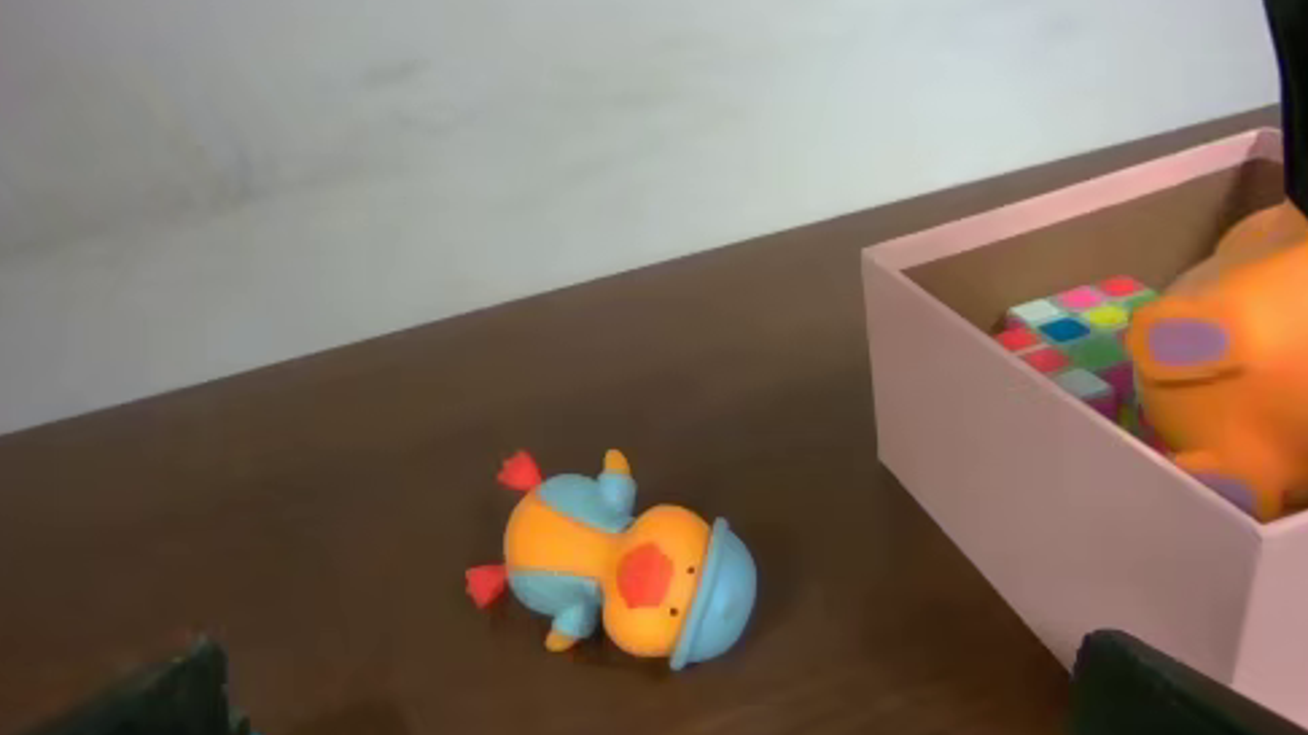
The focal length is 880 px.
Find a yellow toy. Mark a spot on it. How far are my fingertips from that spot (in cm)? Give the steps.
Where the fingertips would meet: pixel (653, 683), depth: about 9.5 cm
Yellow toy: pixel (649, 572), depth: about 29.2 cm
Ahead = object depth - fingertip depth = 29.2 - 9.5 = 19.7 cm
Right of the fingertips: about -0.3 cm
Down from the fingertips: about 3.2 cm
Distance = sqrt(ahead^2 + right^2 + down^2) = sqrt(19.7^2 + (-0.3)^2 + 3.2^2) = 20.0 cm
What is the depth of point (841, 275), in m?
0.557
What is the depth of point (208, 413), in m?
0.568
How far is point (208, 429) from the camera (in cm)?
54.9
